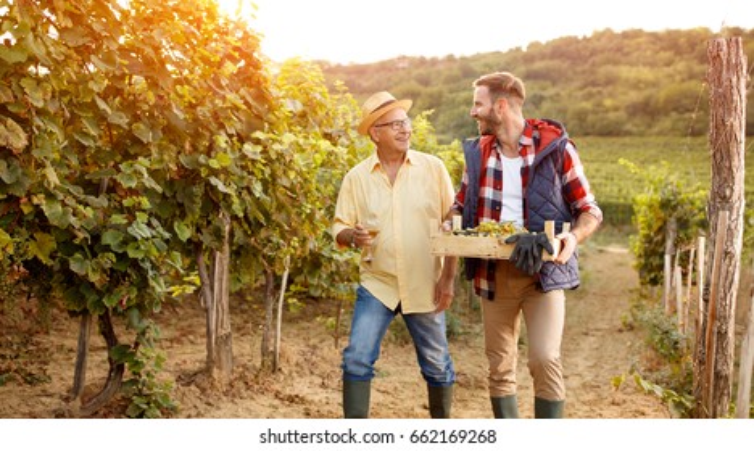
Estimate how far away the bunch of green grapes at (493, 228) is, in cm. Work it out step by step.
Endpoints: (453, 230), (525, 230)
Actual size ≈ 27.3 cm
Apparent size = 525 - 453 = 72 px
Focal length ≈ 890 px
Depth = focal length × actual size / apparent size = 890 × 27.3 / 72 = 337.5 cm
